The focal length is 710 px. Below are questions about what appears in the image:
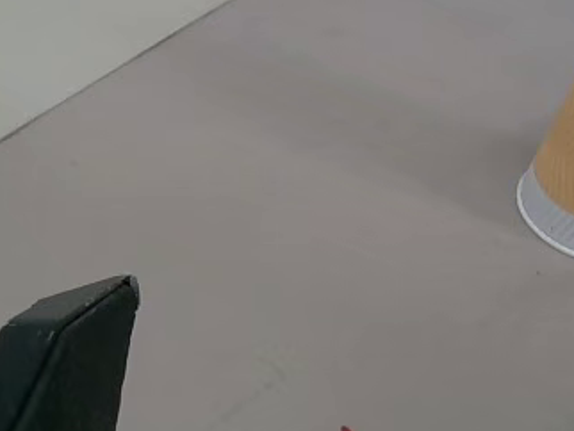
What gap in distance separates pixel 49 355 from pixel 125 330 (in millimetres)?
25

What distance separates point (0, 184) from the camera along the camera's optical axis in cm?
30.4

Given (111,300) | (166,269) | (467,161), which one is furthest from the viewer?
(467,161)

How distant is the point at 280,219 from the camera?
0.296m

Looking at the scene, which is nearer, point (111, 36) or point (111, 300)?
point (111, 300)

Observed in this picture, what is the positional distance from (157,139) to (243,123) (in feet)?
0.139

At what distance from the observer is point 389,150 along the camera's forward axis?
0.337m

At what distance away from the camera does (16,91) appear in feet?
1.164

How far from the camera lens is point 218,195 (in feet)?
1.002

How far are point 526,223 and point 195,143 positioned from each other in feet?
0.507

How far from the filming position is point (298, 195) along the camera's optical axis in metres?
0.308

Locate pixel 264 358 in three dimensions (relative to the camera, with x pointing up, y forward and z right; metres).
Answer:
(-0.050, 0.242, -0.008)

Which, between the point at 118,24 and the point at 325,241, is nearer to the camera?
the point at 325,241

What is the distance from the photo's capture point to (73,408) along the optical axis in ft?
0.250

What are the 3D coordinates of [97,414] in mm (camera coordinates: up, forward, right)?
(-24, 84, -23)

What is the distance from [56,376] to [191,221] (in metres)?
0.221

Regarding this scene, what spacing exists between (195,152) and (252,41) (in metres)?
0.106

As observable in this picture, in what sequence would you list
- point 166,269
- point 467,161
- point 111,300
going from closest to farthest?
point 111,300
point 166,269
point 467,161

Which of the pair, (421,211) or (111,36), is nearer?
(421,211)

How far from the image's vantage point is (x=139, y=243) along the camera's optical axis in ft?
0.923

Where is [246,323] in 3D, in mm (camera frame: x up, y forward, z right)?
(-39, 254, -14)

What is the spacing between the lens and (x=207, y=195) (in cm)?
30.5

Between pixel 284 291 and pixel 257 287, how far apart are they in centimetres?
1.0
